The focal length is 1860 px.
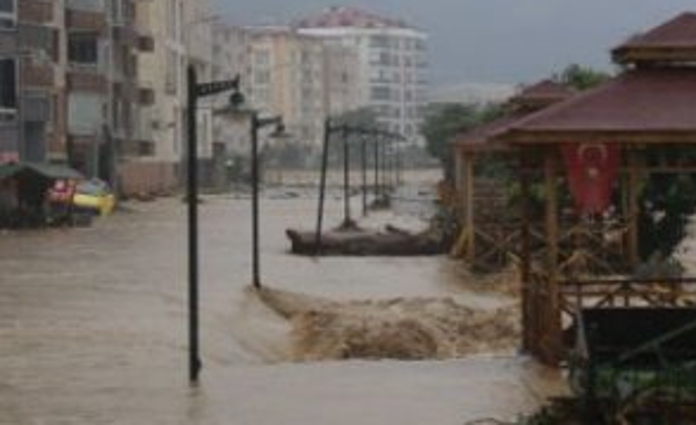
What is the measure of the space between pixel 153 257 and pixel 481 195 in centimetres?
785

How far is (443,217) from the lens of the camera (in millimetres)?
46413

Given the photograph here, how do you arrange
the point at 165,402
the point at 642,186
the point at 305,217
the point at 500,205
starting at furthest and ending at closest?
1. the point at 305,217
2. the point at 500,205
3. the point at 642,186
4. the point at 165,402

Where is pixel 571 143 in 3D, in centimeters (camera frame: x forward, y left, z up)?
(1815, -218, 67)

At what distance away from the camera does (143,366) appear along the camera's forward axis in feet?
70.1

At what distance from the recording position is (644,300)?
20.1 meters

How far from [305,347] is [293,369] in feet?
13.2

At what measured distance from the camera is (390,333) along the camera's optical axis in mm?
24120

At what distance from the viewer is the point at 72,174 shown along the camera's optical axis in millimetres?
58018

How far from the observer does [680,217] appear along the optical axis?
31788 mm

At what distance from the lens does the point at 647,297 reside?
63.4 feet

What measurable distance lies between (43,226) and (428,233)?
16159 mm

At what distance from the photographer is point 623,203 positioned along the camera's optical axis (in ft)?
106

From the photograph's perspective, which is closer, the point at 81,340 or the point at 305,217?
the point at 81,340

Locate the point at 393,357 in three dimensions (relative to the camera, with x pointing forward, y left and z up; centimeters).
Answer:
(2309, -56, -180)

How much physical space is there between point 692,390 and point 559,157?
671cm

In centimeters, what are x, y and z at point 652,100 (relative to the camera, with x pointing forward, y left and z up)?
(1819, -298, 109)

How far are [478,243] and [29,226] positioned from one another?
2070 centimetres

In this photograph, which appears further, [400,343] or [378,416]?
[400,343]

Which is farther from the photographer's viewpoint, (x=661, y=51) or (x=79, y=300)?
(x=79, y=300)

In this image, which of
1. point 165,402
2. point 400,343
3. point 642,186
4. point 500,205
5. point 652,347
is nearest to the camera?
point 652,347

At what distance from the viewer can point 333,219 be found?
2671 inches

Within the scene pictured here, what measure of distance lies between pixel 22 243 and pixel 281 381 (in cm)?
3054
